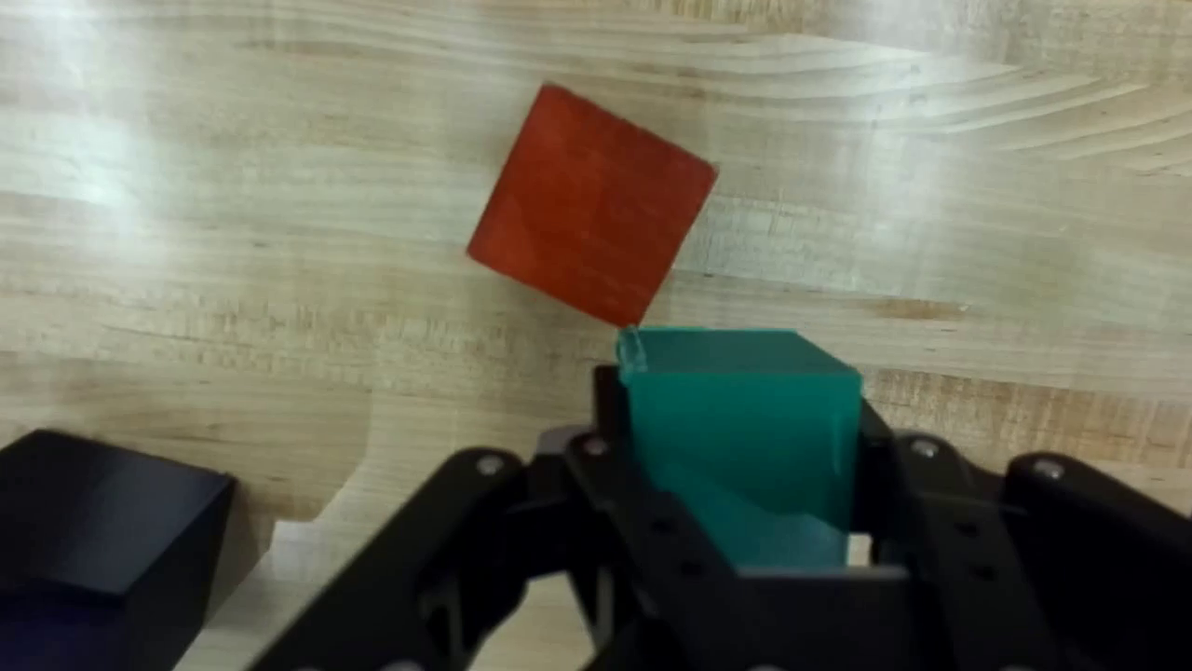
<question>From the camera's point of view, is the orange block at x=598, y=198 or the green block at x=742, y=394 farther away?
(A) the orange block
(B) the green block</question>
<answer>(A) the orange block</answer>
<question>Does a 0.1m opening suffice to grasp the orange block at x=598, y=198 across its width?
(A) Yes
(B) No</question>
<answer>(A) Yes</answer>
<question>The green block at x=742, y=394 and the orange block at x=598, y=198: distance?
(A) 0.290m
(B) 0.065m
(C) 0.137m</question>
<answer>(B) 0.065m</answer>
